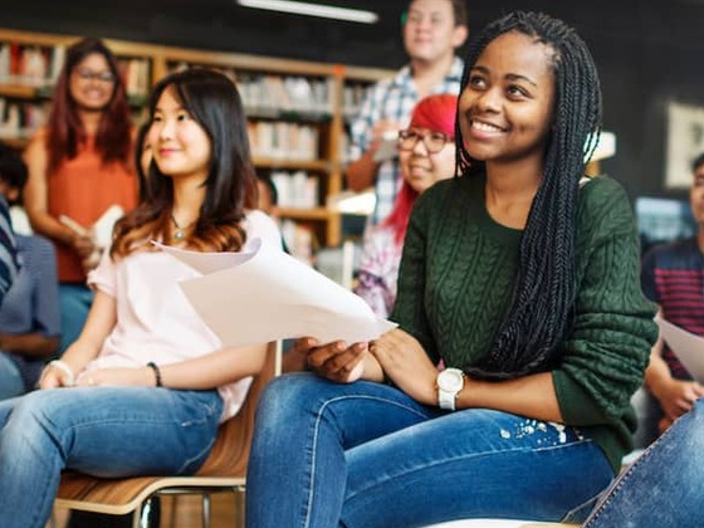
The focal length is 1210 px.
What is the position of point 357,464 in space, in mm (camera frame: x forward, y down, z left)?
(1653, 273, -8)

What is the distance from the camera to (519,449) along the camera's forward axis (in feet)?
5.54

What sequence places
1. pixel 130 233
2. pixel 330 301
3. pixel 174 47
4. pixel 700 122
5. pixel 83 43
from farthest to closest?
pixel 174 47, pixel 700 122, pixel 83 43, pixel 130 233, pixel 330 301

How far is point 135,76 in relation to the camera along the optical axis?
754 centimetres

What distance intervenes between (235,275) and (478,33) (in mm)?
677

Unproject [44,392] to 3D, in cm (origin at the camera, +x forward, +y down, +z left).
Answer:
(209, 22, 52)

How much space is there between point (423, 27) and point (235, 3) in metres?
6.20

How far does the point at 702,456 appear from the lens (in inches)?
50.9

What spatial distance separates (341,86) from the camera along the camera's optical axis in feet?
26.4

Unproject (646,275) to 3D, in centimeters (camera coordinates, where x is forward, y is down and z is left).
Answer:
(314, 3, -78)

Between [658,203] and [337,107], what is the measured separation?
219cm

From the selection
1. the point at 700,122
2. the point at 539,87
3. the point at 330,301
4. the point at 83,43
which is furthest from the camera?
the point at 700,122

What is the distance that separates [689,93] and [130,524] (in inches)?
200

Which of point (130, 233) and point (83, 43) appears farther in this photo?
point (83, 43)

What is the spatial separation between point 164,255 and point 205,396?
0.31 metres

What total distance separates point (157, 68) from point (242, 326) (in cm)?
623

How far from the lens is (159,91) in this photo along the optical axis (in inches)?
100

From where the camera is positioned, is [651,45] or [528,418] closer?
[528,418]

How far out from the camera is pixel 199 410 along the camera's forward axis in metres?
2.21

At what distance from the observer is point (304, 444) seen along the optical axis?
1.62 metres

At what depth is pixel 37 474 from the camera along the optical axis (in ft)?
6.55

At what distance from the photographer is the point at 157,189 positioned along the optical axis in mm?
2559

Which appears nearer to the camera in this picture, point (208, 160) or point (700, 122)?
point (208, 160)
